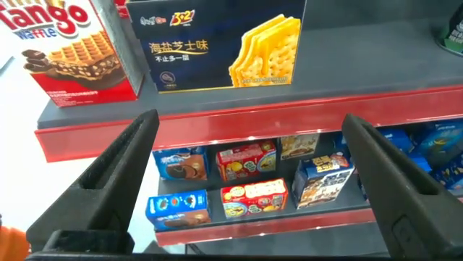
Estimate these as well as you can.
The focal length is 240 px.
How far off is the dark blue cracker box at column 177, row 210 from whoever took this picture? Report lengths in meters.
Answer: ~0.521 m
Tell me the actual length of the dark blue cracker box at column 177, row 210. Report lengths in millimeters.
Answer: ~134 mm
